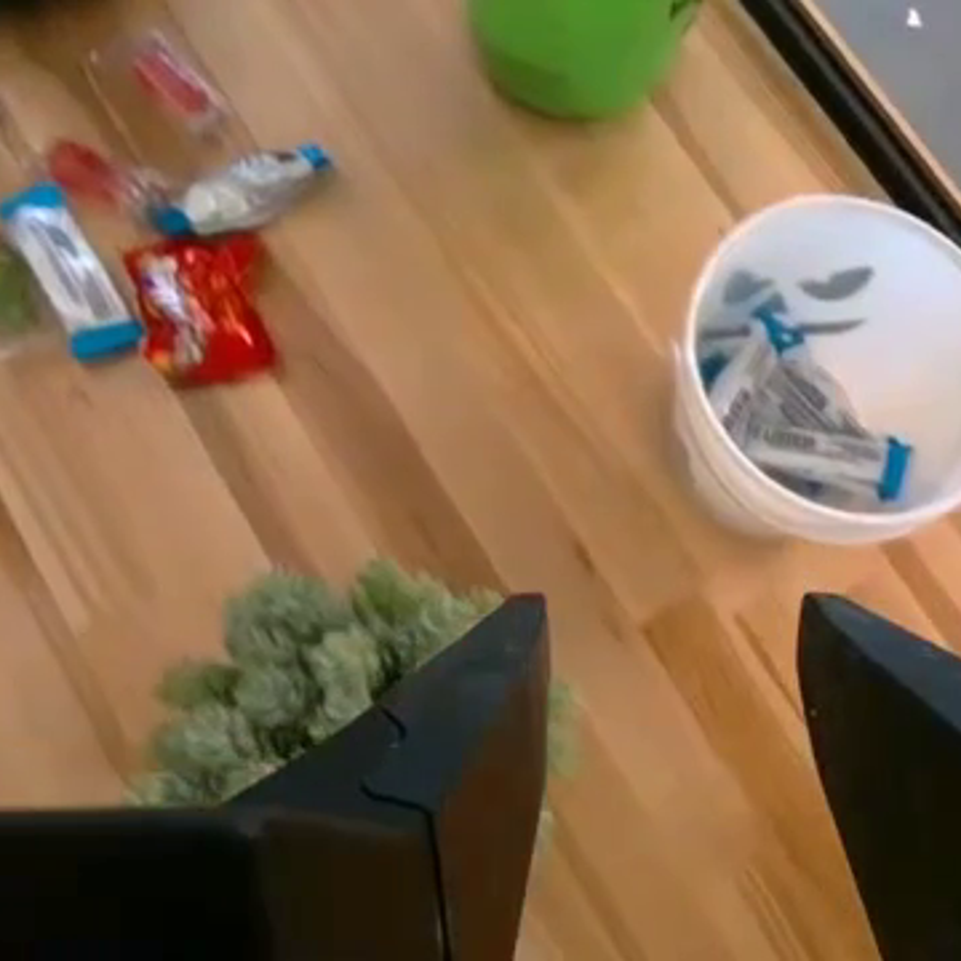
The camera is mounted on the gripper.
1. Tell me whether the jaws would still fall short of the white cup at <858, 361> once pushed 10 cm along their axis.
yes
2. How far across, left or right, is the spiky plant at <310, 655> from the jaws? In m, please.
0.105 m left
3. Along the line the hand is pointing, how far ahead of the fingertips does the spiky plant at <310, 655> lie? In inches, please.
approx. 5.6 in
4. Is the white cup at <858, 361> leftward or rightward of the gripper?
right
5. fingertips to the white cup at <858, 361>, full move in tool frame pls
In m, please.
0.119 m right, 0.045 m down, 0.347 m forward
